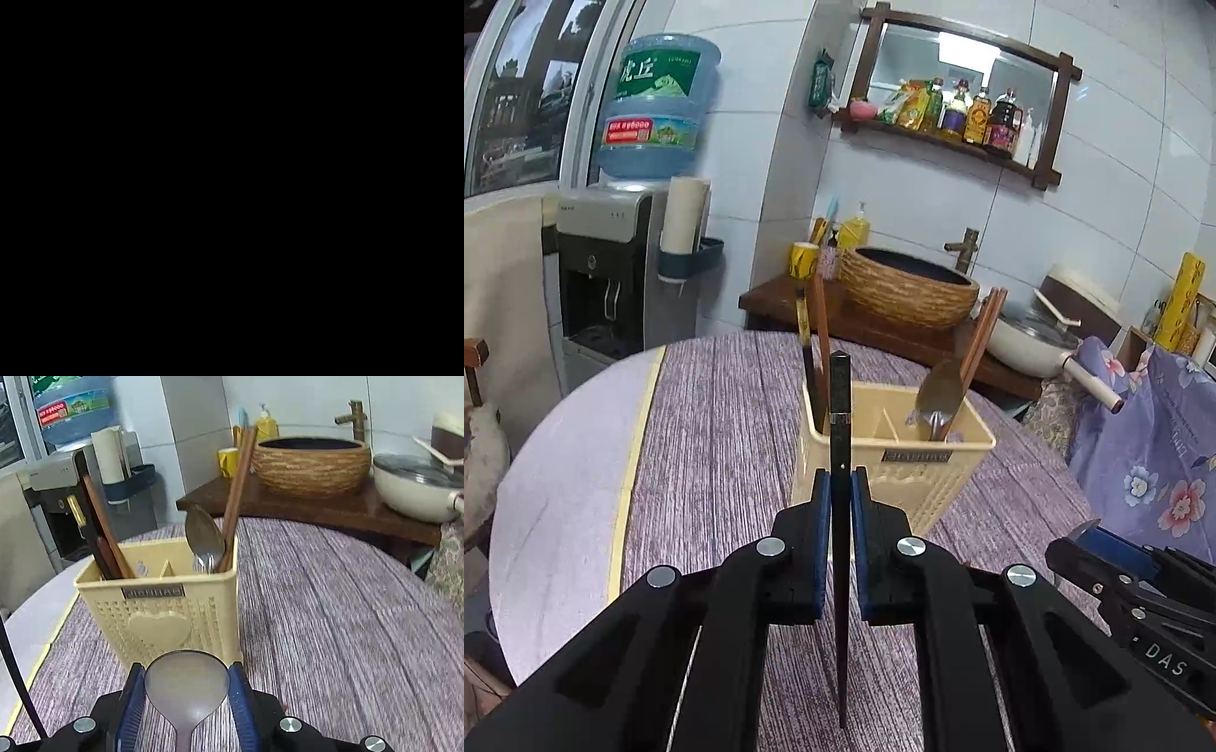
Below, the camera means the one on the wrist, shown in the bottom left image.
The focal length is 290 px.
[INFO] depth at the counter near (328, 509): 27.6 inches
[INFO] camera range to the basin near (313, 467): 27.0 inches
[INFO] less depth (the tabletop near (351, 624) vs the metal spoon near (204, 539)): the metal spoon
